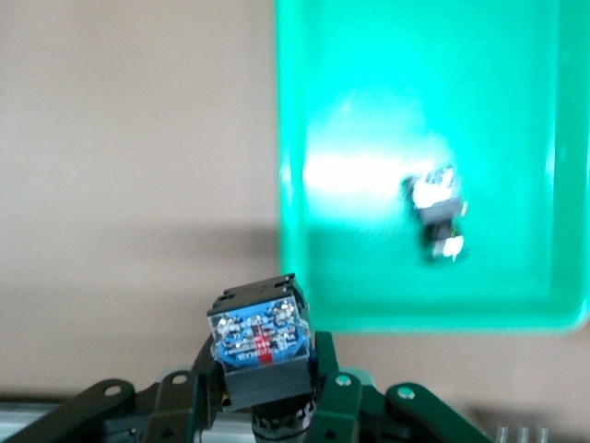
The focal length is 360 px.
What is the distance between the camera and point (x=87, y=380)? 13.1 in
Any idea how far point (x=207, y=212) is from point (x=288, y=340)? 8.3 in
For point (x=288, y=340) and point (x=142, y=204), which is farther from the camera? point (x=142, y=204)
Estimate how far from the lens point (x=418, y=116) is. 12.0 in
